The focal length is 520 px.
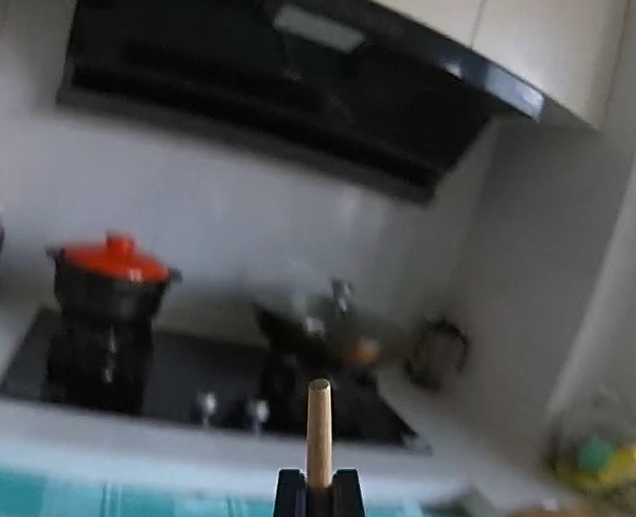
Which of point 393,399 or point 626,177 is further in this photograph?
point 393,399

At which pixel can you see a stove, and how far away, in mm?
(192, 376), 914 mm

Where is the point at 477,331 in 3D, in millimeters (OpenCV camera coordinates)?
(398, 173, 1246)

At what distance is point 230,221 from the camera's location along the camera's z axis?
118.3 centimetres

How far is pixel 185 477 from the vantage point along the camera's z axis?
0.638 metres

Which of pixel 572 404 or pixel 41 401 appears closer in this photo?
pixel 41 401

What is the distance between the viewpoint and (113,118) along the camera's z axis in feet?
3.443

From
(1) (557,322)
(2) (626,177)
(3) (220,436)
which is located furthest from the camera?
(1) (557,322)

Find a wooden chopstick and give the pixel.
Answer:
(319,444)

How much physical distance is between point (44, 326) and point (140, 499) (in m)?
0.477

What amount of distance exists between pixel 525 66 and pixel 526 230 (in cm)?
41.4

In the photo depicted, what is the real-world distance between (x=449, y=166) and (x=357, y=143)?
0.752 ft

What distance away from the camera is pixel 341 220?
4.166 ft

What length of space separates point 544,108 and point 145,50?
0.826m

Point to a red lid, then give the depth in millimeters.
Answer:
[112, 257], 822 millimeters

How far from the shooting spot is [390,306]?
135.6 cm

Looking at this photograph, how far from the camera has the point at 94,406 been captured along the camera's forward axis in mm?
692

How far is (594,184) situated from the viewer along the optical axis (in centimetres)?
100.4

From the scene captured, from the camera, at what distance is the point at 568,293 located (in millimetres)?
1009

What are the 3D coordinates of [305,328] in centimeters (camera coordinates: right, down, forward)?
(-2.0, 11.6, 85.8)
